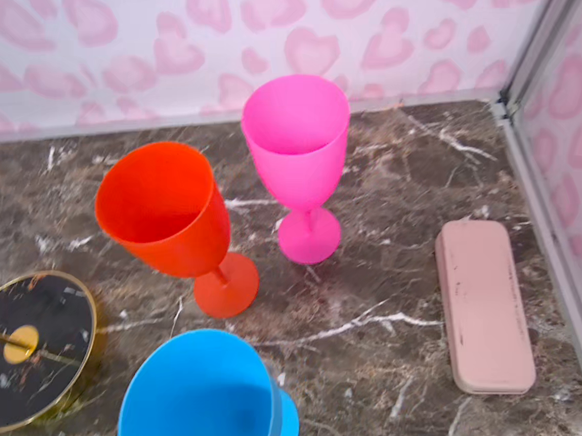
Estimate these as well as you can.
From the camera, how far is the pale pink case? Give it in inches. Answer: 12.4 inches
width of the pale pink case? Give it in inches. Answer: 2.9 inches
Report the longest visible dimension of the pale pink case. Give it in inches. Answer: 6.4 inches
